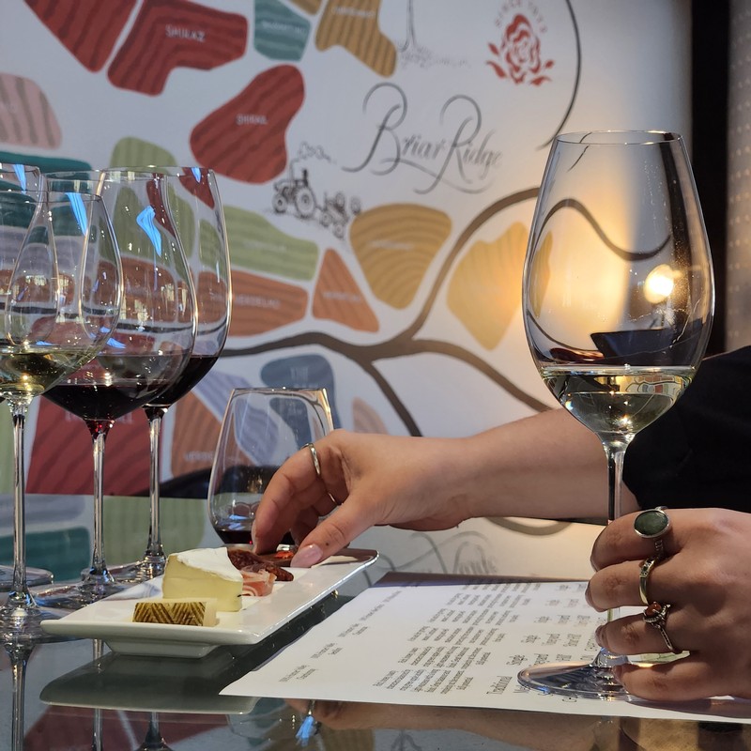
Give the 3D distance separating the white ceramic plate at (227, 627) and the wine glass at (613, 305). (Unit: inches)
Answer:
8.4 inches.
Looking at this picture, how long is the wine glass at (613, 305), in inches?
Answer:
9.4 inches.
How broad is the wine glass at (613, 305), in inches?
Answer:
3.1 inches.
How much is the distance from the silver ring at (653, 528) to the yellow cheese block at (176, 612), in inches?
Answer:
8.2 inches.
